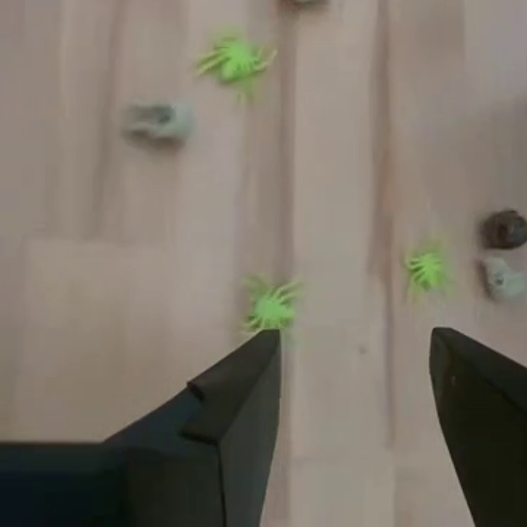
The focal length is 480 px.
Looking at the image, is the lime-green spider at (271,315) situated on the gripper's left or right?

left

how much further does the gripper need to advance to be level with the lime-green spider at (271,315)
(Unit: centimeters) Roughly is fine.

7 centimeters

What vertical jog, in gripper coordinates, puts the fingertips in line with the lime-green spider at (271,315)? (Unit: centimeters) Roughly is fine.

3 centimeters down

